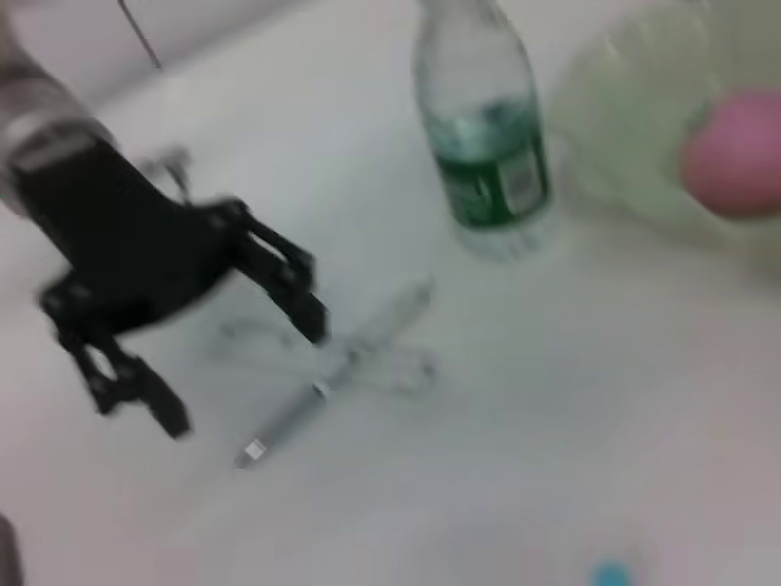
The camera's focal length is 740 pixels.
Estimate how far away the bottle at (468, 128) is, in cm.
37.3
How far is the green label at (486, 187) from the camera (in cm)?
39.2
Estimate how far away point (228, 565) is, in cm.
35.0
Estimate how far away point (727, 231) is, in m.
0.360
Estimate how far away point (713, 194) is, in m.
0.379
